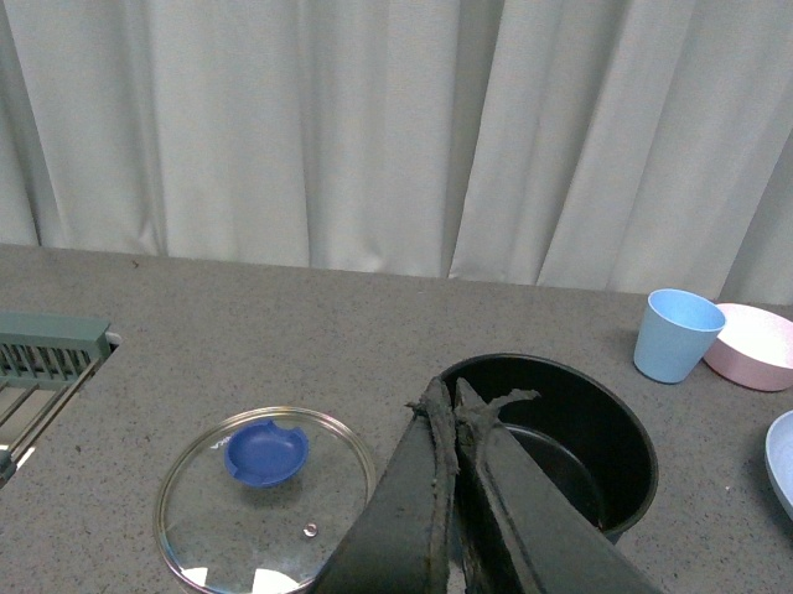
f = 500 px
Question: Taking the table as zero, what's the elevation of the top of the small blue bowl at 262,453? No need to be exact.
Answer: about 5 cm

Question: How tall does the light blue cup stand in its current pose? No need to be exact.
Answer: about 8 cm

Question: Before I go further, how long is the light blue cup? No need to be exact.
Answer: about 10 cm

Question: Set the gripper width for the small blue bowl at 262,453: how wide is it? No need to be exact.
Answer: about 6 cm

